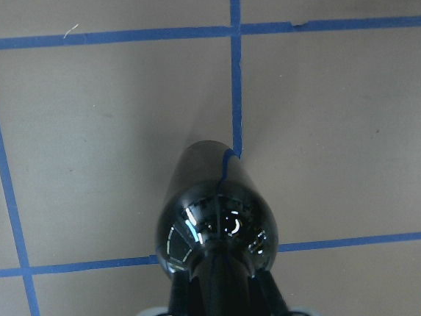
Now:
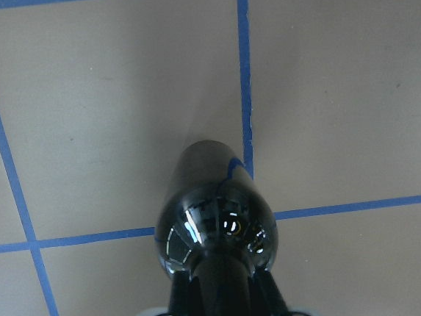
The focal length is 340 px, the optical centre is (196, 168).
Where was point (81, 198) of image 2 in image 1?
[76, 227]
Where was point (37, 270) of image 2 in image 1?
[27, 297]
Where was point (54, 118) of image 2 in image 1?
[55, 150]
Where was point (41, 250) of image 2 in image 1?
[33, 276]
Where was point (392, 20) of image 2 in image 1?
[372, 73]
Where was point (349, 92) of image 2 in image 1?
[332, 136]
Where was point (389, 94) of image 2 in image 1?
[369, 139]
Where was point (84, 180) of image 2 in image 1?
[80, 209]
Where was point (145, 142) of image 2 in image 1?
[141, 175]
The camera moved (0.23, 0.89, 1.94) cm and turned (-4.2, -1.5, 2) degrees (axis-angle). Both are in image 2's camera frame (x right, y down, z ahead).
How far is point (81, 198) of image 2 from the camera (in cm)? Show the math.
In image 1: (76, 227)
Lens distortion: small
Without the rotation = (76, 227) rotated by (4.2, 1.5, -2) degrees = (89, 205)
Shift in x = 89 − 81 = 8 px, too small to triangulate
Depth by eye ≈ 35.7 cm
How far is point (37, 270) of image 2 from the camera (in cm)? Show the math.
In image 1: (27, 297)
Lens distortion: small
Without the rotation = (27, 297) rotated by (4.2, 1.5, -2) degrees = (46, 273)
Shift in x = 46 − 37 = 9 px, too small to triangulate
Depth by eye ≈ 38.4 cm
